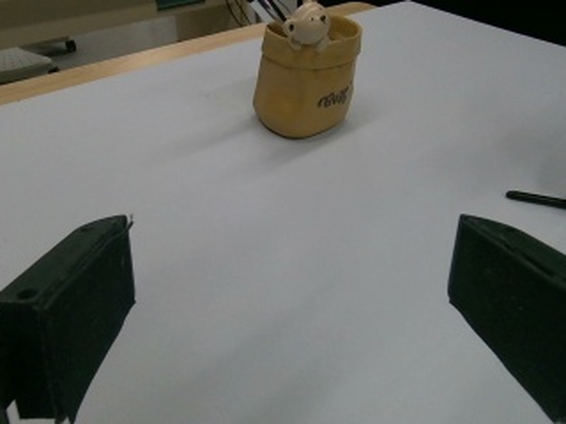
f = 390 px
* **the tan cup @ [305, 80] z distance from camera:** 28.9 cm
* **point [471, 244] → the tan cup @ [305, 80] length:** 22.7 cm
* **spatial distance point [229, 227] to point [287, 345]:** 8.7 cm
